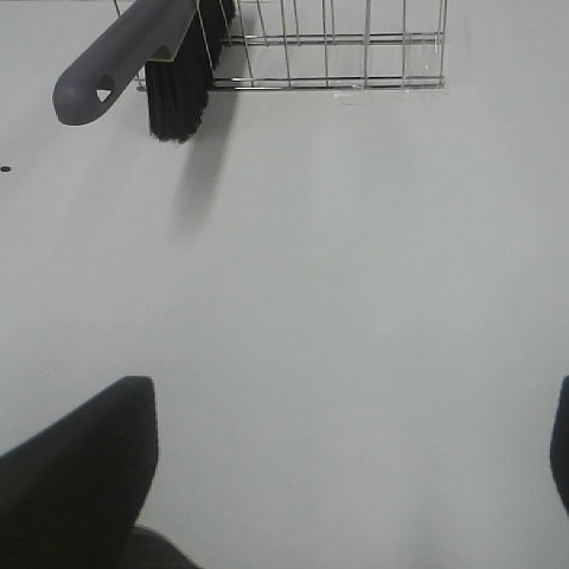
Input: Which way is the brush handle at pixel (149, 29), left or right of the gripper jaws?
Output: Hmm, left.
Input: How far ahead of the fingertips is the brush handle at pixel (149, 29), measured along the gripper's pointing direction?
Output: 37.4 cm ahead.
